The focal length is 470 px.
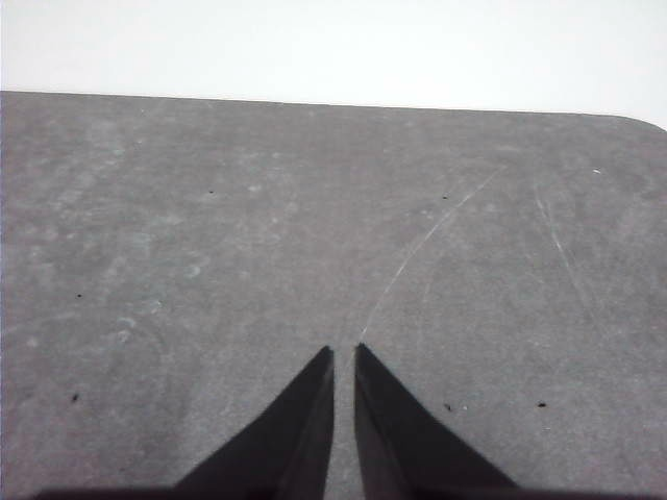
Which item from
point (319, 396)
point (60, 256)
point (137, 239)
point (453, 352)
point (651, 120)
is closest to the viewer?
point (319, 396)

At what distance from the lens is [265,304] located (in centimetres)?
31.6

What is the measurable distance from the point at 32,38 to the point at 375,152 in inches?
18.76

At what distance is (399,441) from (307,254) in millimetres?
294

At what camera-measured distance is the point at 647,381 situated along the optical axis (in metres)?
0.28

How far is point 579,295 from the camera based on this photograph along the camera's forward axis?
1.135 ft

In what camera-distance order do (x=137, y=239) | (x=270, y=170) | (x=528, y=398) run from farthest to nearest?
1. (x=270, y=170)
2. (x=137, y=239)
3. (x=528, y=398)

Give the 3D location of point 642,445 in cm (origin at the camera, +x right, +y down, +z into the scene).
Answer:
(15.5, 10.2, 24.3)

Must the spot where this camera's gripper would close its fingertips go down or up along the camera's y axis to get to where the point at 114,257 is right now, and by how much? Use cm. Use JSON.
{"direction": "up", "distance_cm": 2.3}

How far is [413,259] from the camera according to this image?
0.37 m

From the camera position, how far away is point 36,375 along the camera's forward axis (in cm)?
25.5

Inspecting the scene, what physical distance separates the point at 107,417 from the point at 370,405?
19.8 centimetres

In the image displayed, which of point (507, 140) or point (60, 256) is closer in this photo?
point (60, 256)

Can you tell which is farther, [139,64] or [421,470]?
[139,64]

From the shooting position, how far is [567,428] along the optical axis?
0.817 ft

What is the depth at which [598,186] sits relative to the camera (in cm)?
50.8

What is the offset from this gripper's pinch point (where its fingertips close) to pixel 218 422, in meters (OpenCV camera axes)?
(-0.064, 0.059, 0.116)

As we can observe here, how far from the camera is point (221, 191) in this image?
44.8cm

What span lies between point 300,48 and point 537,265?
1.443 feet

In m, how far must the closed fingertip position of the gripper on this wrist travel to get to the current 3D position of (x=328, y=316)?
0.19

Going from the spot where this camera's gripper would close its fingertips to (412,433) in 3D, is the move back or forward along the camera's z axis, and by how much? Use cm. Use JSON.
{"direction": "back", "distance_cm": 4.4}

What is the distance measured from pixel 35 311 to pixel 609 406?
1.136 feet

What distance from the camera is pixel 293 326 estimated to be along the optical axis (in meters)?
0.30

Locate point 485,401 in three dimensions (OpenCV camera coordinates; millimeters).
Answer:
(79, 85, 260)

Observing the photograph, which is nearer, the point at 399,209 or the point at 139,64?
the point at 399,209

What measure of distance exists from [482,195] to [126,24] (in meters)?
0.50

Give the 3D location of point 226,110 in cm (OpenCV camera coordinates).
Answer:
(-15.7, -18.8, 64.2)
